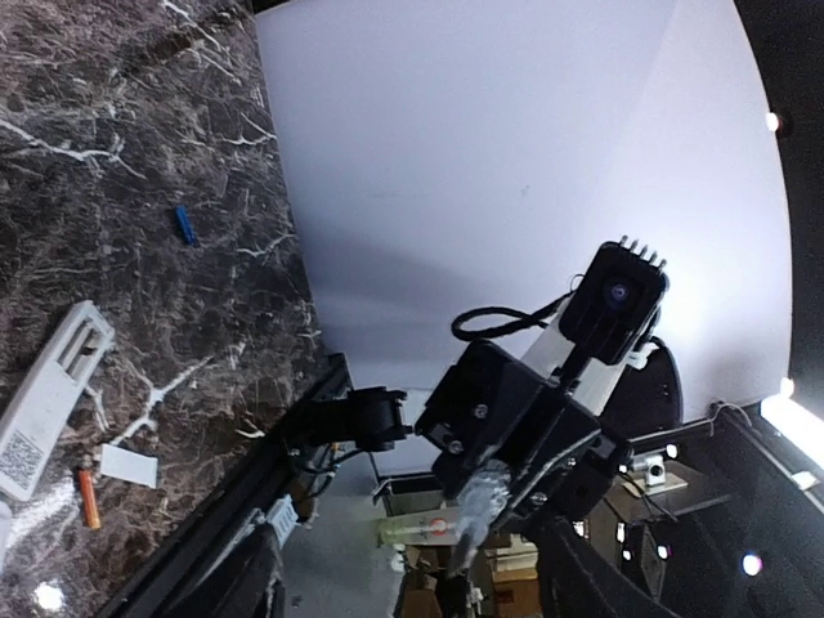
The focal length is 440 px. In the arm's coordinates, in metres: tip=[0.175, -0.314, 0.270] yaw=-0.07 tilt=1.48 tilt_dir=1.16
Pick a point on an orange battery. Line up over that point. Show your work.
Orange battery: at (86, 489)
Going straight down, the gripper lands: left of the image
Gap right in the image ~ 0.082 m
Gap up in the image ~ 0.055 m
Image right, in the arm's axes = (cos(yaw), sin(yaw)) = (cos(-0.07), sin(-0.07)) = (0.998, -0.070)
Image up, in the arm's axes = (-sin(yaw), cos(yaw)) = (0.070, 0.998)
Move = gap right * image right + gap up * image up = 0.082 * (0.998, -0.070) + 0.055 * (0.070, 0.998) = (0.086, 0.049) m
New position = tip + move = (0.175, -0.314) + (0.086, 0.049) = (0.261, -0.265) m
Distance to move = sqrt(0.086**2 + 0.049**2) = 0.099 m
Already lined up (within 0.02 m)? 0.099 >= 0.02, so no
